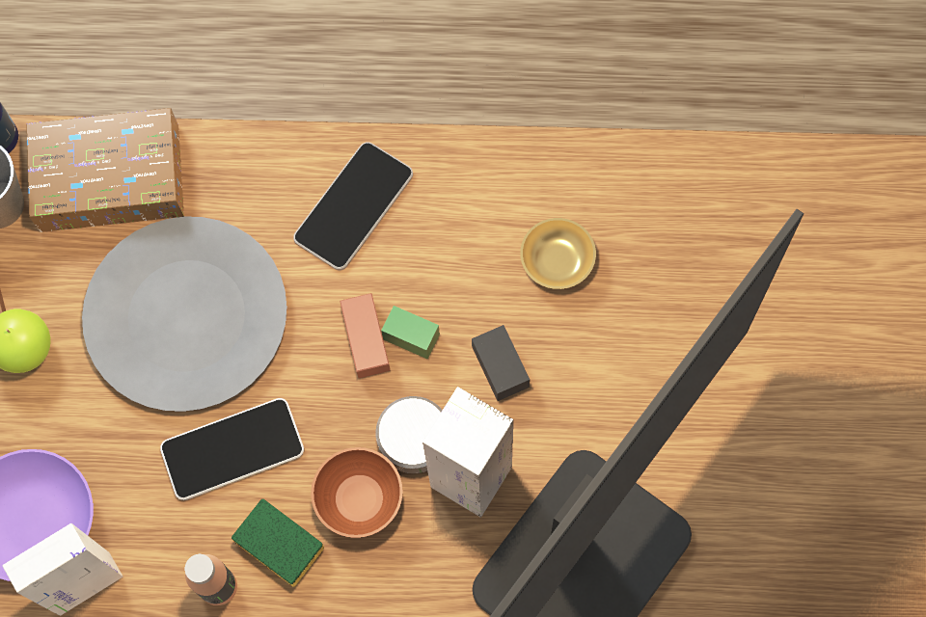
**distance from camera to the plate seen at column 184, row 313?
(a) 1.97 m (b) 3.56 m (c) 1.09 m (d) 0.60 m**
a

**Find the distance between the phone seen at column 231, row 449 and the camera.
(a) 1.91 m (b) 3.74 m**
a

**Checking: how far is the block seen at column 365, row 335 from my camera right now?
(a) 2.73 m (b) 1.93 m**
b

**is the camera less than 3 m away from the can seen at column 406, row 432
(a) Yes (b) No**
a

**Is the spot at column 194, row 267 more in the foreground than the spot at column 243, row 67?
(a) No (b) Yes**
b

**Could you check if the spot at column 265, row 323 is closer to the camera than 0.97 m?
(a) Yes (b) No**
b

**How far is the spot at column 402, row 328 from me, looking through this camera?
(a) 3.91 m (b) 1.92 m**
b

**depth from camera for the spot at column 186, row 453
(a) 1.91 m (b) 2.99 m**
a

